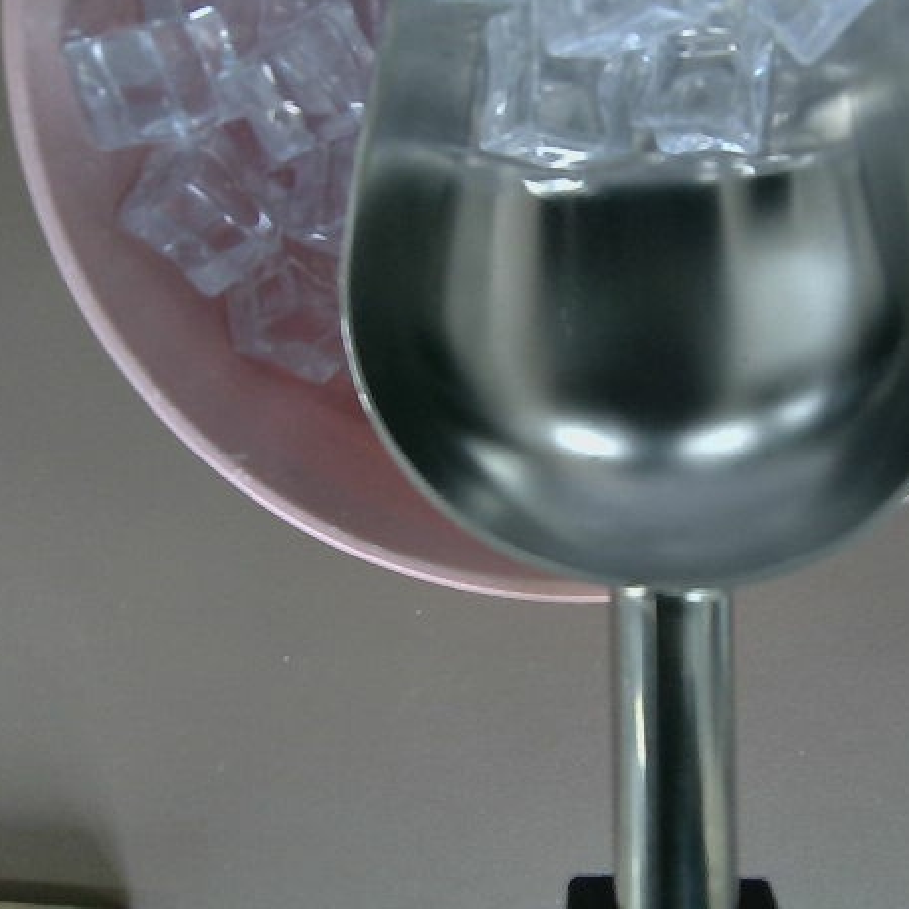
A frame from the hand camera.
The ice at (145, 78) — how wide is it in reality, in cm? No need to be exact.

3 cm

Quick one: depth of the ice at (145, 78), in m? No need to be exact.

0.18 m

